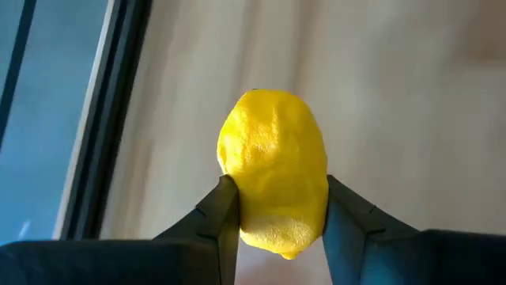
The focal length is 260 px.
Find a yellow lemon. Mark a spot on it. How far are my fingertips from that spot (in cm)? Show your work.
Where the fingertips would meet: pixel (278, 189), depth: about 11.0 cm
Yellow lemon: pixel (271, 149), depth: about 8.5 cm
Forward = object depth - fingertip depth = 8.5 - 11.0 = -2.5 cm
Right of the fingertips: about -0.4 cm
Down from the fingertips: about -1.8 cm
Distance = sqrt(forward^2 + right^2 + down^2) = sqrt((-2.5)^2 + (-0.4)^2 + (-1.8)^2) = 3.1 cm
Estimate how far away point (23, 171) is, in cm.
139.9
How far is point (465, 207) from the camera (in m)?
0.163
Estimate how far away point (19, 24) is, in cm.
143.3
